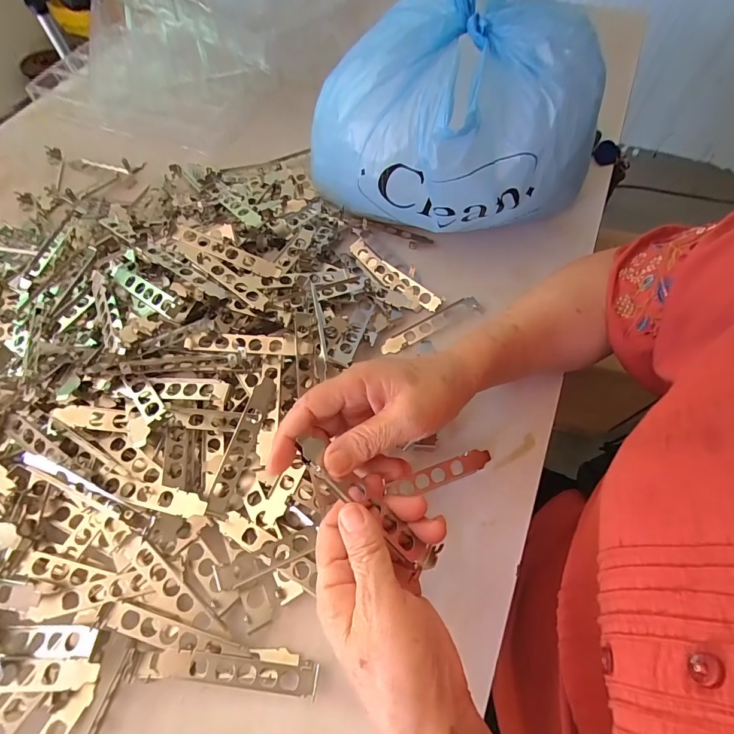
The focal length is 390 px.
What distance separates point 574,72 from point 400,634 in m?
0.450

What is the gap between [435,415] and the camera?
0.902 feet

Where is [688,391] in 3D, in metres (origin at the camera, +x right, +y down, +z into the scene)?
(0.187, 0.014, 0.226)

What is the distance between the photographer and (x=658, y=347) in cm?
31.4

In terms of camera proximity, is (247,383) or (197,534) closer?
(197,534)

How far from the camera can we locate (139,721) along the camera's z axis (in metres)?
0.278

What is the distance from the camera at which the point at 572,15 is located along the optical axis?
36.1 centimetres

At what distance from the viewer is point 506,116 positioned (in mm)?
350

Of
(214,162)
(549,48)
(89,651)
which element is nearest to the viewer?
(89,651)

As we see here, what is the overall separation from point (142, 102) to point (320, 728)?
0.789m

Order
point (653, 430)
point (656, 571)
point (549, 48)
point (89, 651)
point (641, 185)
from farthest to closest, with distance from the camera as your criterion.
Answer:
point (641, 185), point (549, 48), point (89, 651), point (653, 430), point (656, 571)

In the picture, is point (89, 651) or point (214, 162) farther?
point (214, 162)

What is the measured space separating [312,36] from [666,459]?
2.434ft

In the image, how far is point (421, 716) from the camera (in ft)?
0.631

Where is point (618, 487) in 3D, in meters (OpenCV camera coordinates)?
(0.150, 0.071, 0.231)

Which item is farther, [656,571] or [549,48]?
[549,48]

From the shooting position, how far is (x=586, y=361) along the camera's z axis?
14.68 inches

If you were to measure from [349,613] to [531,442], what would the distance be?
231 mm

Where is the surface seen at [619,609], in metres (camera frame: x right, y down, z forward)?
(0.136, 0.131, 0.209)

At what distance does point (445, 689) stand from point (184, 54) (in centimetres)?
86.9

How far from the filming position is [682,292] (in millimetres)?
285

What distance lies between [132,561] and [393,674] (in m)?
0.222

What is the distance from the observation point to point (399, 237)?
1.573ft
